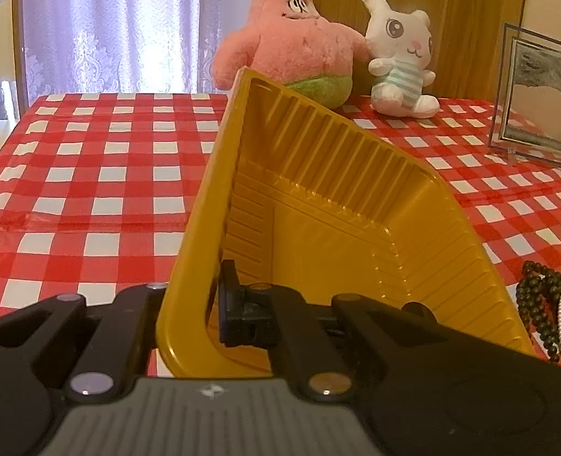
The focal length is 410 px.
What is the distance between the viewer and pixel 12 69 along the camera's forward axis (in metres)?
1.08

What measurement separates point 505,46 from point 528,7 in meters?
0.29

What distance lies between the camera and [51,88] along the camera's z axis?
1.24 meters

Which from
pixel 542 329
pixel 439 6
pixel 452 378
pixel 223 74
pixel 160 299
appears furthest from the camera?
pixel 439 6

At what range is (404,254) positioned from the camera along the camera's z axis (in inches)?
13.10

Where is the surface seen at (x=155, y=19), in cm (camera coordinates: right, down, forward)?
(-41.5, -70.8, 121.3)

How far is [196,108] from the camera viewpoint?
53.6 cm

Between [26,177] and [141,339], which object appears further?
[26,177]

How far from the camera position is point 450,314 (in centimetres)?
25.7

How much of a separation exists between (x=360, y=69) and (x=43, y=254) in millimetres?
482

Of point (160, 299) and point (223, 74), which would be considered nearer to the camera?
point (160, 299)

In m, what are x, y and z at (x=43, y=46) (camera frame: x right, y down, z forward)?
(-0.813, -0.621, 1.139)

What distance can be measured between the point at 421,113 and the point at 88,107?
1.577 feet

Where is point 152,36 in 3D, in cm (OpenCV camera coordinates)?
(-43.2, -65.7, 124.5)

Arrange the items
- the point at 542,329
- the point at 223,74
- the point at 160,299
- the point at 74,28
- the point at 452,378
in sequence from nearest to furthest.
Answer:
the point at 452,378
the point at 160,299
the point at 542,329
the point at 223,74
the point at 74,28

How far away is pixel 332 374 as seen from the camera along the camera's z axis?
69 mm

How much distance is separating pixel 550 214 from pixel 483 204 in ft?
0.33

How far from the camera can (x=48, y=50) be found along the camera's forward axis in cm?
115.4

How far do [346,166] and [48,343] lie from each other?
0.30 meters

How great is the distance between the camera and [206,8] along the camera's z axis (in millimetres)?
1202

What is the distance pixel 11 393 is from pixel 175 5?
55.84 inches

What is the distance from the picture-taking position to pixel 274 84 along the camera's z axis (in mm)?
304

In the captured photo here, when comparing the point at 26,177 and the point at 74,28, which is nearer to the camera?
the point at 26,177
